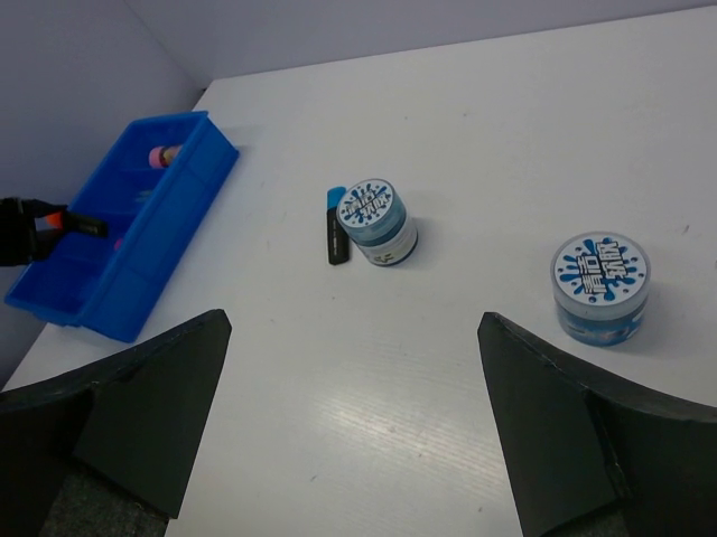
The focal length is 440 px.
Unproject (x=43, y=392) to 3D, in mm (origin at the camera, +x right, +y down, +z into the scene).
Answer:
(-59, 23, 79)

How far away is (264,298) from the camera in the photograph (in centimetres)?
52.0

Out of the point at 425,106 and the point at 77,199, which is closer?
the point at 425,106

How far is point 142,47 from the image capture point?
0.818 meters

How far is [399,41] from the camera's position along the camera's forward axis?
66.0 centimetres

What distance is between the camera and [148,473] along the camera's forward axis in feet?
0.320

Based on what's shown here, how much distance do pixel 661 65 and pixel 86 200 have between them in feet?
2.581

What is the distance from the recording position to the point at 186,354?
11.7cm

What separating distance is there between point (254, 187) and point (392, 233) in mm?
295

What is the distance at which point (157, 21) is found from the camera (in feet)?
2.611

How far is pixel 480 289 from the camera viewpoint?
1.358ft

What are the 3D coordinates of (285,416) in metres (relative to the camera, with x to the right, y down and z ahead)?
(-0.081, 0.148, 0.428)

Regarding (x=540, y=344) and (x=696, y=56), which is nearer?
(x=540, y=344)

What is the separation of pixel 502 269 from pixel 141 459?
36.7 cm

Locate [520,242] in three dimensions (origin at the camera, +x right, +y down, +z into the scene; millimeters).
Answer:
(146, -22, 421)

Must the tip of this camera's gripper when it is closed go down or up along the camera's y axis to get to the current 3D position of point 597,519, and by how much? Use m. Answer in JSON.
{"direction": "down", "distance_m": 0.024}

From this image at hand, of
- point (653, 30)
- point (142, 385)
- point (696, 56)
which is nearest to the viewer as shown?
point (142, 385)

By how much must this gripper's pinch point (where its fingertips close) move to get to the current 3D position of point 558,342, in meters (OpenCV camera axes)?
(0.162, 0.045, 0.211)

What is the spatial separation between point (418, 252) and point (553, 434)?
37.8 centimetres

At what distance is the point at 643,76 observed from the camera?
0.460m

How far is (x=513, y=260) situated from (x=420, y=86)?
12.39 inches

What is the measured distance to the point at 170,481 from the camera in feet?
0.355

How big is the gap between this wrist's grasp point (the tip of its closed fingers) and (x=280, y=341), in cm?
34.6

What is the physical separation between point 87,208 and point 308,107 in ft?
1.242

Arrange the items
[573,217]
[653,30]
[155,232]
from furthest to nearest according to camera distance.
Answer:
[155,232], [653,30], [573,217]

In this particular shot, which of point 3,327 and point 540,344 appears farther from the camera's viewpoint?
point 3,327

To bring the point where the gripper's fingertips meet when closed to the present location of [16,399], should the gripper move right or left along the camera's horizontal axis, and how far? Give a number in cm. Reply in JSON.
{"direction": "left", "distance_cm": 5.4}
